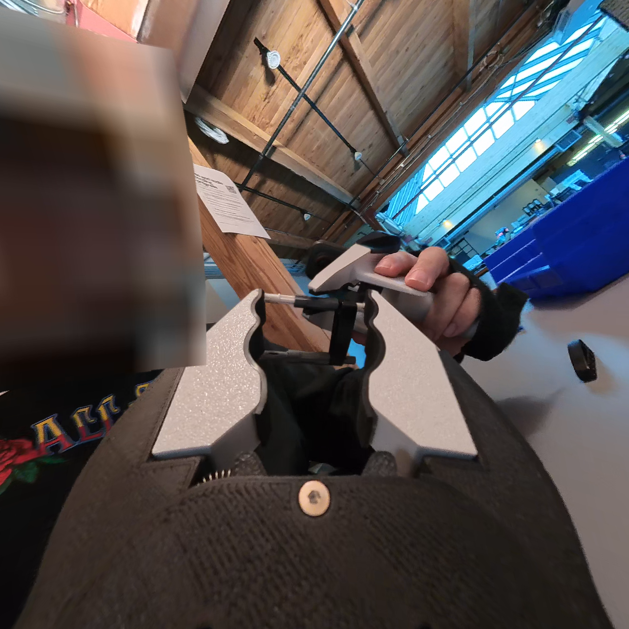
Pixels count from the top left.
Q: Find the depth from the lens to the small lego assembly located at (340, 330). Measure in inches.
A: ~5.7 inches
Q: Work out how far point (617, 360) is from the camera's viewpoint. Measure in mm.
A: ~178 millimetres
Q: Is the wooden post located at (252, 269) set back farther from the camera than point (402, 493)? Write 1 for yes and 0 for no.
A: 1
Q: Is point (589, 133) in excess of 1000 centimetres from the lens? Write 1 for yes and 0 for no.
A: 0
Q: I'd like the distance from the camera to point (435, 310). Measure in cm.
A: ~19.4 centimetres
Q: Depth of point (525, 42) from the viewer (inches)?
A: ~146.5 inches
